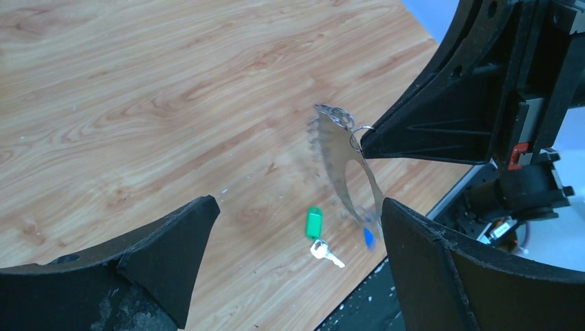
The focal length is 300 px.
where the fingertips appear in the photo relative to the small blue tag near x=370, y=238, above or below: Above.
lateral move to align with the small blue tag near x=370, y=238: 108 millimeters right.
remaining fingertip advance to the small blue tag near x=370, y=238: 117 millimeters.
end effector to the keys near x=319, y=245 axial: 96 millimeters.
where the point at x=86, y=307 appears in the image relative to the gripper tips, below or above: Below.
